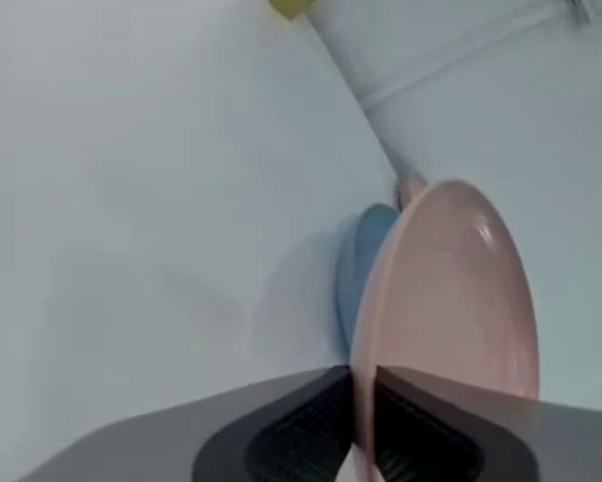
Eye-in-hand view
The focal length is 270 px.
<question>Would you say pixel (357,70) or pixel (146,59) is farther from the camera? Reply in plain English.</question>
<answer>It's pixel (357,70).</answer>
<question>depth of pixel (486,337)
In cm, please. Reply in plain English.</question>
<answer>17.7 centimeters or so.</answer>
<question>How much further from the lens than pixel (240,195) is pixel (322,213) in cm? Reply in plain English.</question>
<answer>I'd say 7.2 centimeters.</answer>
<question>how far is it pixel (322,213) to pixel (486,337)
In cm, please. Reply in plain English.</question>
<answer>19.1 centimeters</answer>
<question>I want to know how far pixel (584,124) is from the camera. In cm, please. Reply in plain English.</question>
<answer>It's about 33.0 centimeters away.</answer>
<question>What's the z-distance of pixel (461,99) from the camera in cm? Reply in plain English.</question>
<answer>Around 43.0 centimeters.</answer>
